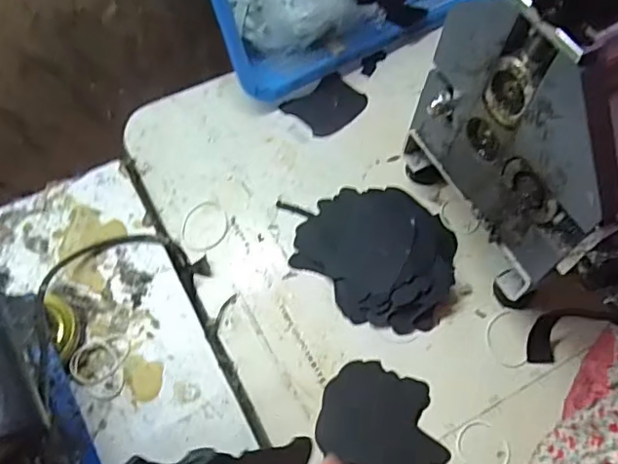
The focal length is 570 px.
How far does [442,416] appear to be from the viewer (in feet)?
1.72

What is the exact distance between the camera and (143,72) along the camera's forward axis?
0.87 m

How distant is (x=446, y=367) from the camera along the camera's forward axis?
0.54 metres

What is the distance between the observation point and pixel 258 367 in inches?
21.09

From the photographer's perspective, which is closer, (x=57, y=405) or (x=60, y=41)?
(x=57, y=405)

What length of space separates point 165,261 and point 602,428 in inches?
15.89

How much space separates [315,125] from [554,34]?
337mm

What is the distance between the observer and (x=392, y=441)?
1.669 feet

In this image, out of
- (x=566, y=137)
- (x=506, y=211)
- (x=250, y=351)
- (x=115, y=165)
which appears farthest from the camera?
(x=115, y=165)

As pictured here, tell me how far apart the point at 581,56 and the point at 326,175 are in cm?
32.3

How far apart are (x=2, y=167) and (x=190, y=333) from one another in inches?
20.07

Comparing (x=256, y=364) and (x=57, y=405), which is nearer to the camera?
(x=57, y=405)

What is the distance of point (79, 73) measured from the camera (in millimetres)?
794

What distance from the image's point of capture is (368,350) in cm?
54.4

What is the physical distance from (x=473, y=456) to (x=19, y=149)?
74.5 centimetres

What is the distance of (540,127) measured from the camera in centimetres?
40.8

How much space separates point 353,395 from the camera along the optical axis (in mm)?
526

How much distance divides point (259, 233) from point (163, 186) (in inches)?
4.82

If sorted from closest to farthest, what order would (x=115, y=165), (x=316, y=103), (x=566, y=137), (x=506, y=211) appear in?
(x=566, y=137), (x=506, y=211), (x=115, y=165), (x=316, y=103)

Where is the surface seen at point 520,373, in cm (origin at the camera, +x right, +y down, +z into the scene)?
(20.2, 13.6, 54.3)

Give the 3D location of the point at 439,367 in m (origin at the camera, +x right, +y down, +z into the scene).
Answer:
(0.125, 0.129, 0.543)

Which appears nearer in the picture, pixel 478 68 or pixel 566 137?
pixel 566 137

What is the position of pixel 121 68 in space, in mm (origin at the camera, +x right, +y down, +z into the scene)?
(-276, -240, 834)
